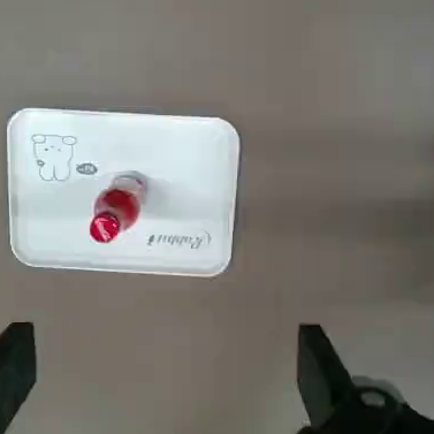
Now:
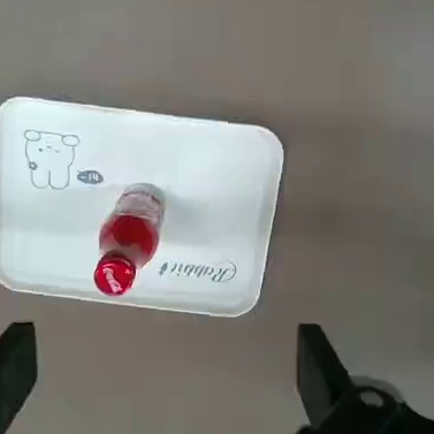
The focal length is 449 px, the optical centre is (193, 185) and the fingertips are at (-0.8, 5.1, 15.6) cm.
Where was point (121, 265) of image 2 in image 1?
[109, 219]
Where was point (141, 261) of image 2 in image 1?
[125, 222]
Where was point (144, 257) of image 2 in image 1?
[128, 220]
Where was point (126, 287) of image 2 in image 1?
[113, 235]
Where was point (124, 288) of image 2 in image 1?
[112, 236]
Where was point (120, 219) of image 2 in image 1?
[109, 192]
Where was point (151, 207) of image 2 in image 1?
[135, 186]
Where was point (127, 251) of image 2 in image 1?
[114, 211]
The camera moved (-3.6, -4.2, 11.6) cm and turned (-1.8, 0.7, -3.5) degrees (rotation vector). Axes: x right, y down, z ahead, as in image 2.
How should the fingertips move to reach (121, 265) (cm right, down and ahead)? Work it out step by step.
Same point in image 1: (109, 219)
Lens distortion: small
Without the rotation = (109, 219) rotated by (1.8, -0.7, 3.5) degrees = (102, 200)
Parallax in y = 200 - 265 = -65 px
Pixels from centre = 200 - 185 = 15 px
Depth = (focal length · move down - pixels from centre · move ahead) / parallax = (449 · (-4.2) - 15 · 11.6) / (-65) = (-1885.8 - 174) / (-65) = -2059.8 / (-65) = 31.7 cm
Right of the camera = (x - centre x) · depth / focal length = (121 - 193) · 31.7 / 449 = -5.1 cm
Down from the camera = (y - centre y) · depth / focal length = (265 - 185) · 31.7 / 449 = 5.6 cm
Offset = (right, down, depth) - fingertips = (-5.1, 5.6, 31.7) - (-0.8, 5.1, 15.6) = (-4.3, 0.5, 16.1) cm
Between the fingers? no
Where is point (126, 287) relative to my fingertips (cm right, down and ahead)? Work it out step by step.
Same point in image 1: (113, 235)
Lens distortion: small
Without the rotation = (113, 235) rotated by (1.8, -0.7, 3.5) degrees = (105, 216)
Parallax in y = 216 - 287 = -71 px
Pixels from centre = 216 - 185 = 31 px
Depth = (focal length · move down - pixels from centre · move ahead) / parallax = (449 · (-4.2) - 31 · 11.6) / (-71) = (-1885.8 - 359.6) / (-71) = -2245.4 / (-71) = 31.6 cm
Right of the camera = (x - centre x) · depth / focal length = (126 - 193) · 31.6 / 449 = -4.7 cm
Down from the camera = (y - centre y) · depth / focal length = (287 - 185) · 31.6 / 449 = 7.2 cm
Offset = (right, down, depth) - fingertips = (-4.7, 7.2, 31.6) - (-0.8, 5.1, 15.6) = (-3.9, 2.1, 16.0) cm
Between the fingers? no
